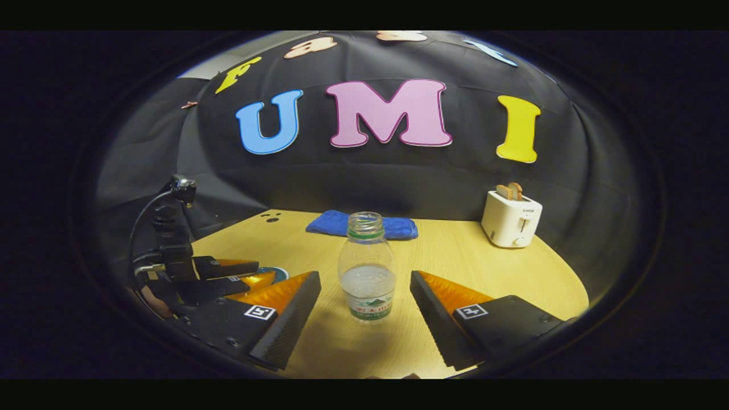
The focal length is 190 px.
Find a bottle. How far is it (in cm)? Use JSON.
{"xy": [365, 255], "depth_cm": 18.5}
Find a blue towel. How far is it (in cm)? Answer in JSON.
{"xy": [401, 232], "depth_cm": 55.3}
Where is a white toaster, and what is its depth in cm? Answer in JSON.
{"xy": [510, 220], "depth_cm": 40.6}
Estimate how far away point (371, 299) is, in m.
0.204
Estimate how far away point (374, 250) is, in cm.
18.4
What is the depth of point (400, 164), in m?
0.622
